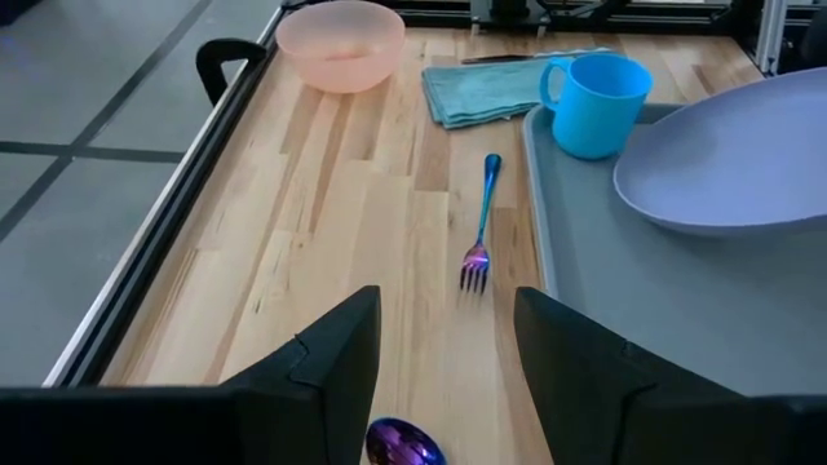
Going to the handle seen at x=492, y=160 and then back again, does the gripper move leftward first, in the camera's view?
no
If the camera had to face the blue cup squarely, which way would it rotate, left or right?
right
If the blue cup were pushed to the left in the image, would it end up nearer the photo's centre?
yes
